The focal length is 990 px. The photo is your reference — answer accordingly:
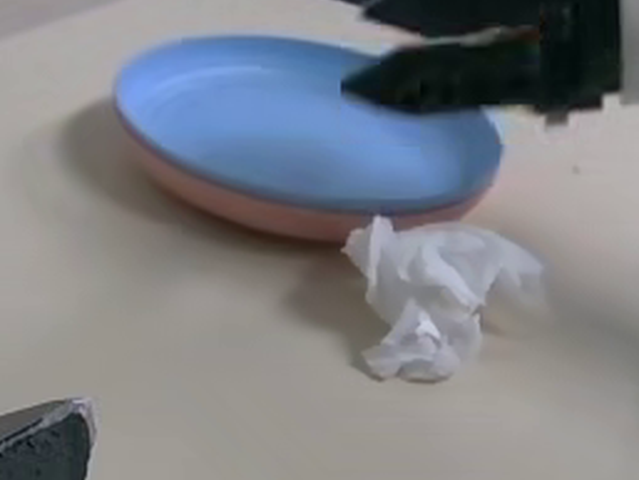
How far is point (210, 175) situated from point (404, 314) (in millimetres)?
107

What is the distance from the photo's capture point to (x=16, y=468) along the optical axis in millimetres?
82

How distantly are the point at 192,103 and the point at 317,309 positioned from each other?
0.576 ft

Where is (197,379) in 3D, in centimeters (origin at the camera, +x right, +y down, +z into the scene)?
(-4.2, 4.9, 33.8)

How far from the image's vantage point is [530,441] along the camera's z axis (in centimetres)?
33.9

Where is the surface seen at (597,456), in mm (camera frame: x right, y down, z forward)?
(98, 76, 336)

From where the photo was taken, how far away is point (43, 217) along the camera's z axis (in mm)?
417

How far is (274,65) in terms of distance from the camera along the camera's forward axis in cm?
56.6

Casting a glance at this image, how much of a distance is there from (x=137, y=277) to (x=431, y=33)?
0.151m

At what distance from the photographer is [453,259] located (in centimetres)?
37.4

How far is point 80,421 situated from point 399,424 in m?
0.245

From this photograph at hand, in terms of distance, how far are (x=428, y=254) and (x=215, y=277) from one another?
9.0 centimetres

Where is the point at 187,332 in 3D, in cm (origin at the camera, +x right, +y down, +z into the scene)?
(-4.9, 3.5, 36.3)

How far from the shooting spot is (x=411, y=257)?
368 mm

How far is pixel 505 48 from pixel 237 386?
162 millimetres

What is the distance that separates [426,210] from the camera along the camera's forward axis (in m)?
0.432

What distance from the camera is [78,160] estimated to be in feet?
1.536

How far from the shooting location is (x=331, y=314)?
0.390 meters
